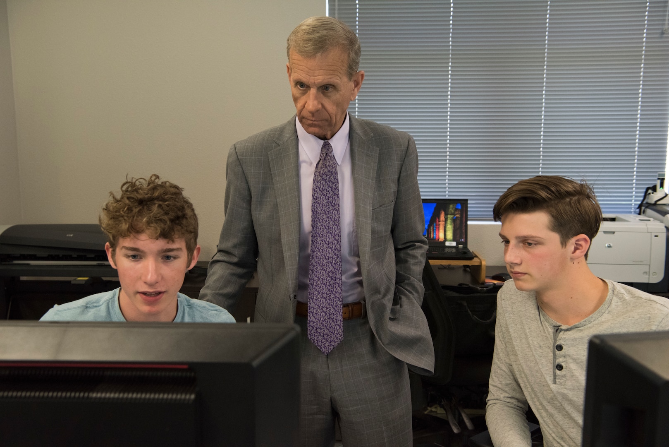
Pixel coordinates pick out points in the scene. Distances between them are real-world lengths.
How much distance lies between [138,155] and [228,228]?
1806 mm

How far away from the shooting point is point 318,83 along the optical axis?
4.00ft

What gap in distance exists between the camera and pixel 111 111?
2906mm

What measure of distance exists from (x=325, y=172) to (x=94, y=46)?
216 centimetres

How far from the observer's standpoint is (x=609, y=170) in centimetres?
318

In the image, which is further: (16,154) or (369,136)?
(16,154)

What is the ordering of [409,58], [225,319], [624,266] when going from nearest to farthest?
[225,319], [624,266], [409,58]

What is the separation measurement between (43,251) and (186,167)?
867 millimetres

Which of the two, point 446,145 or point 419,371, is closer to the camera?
point 419,371

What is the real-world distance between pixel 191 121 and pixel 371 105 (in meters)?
1.09

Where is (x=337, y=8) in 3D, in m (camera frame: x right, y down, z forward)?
(0.02, -1.27, 3.02)

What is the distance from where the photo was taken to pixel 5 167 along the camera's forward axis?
2861mm

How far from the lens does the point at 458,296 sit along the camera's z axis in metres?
2.46

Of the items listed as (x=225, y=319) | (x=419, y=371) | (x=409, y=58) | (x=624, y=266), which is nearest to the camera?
(x=225, y=319)

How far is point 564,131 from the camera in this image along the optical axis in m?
3.15

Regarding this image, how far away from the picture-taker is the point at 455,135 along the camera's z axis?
10.5 feet

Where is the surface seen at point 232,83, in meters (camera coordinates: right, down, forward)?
(-0.57, -0.79, 2.88)

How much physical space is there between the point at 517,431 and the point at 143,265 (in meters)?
0.94

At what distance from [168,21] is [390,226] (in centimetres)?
209

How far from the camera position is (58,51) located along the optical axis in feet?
9.40

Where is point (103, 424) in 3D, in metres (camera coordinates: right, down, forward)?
(-0.20, 0.18, 0.45)

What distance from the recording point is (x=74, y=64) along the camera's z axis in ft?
9.43

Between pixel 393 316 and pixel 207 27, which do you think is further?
pixel 207 27
